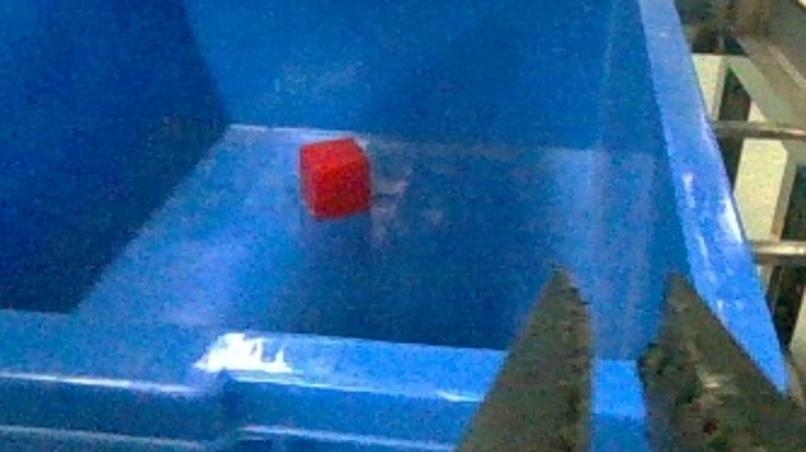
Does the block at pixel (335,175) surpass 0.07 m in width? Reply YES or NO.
NO
